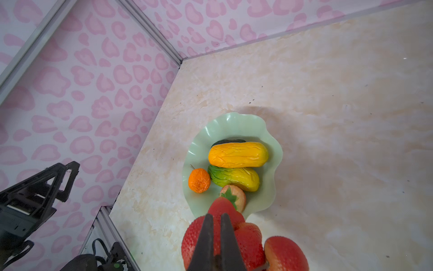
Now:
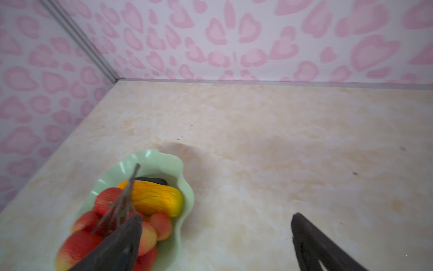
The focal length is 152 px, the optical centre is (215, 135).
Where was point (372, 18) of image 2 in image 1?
out of view
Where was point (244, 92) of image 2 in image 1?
[325, 35]
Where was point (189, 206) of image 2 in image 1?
[278, 157]
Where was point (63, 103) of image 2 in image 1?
[148, 89]
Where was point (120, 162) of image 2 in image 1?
[205, 127]
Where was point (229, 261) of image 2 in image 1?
[324, 209]
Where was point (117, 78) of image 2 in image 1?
[181, 60]
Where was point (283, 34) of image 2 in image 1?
out of view
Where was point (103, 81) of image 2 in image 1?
[171, 64]
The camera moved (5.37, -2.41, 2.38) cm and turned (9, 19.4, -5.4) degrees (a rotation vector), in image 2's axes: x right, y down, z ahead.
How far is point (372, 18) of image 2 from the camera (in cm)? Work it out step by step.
Same point in image 1: out of view, so can't triangulate
Depth ≈ 28.5 cm
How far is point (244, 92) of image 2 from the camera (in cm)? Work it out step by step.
Same point in image 1: (325, 35)
Lens distortion: small, but non-square pixels can throw off triangulation
Depth ≈ 43.6 cm
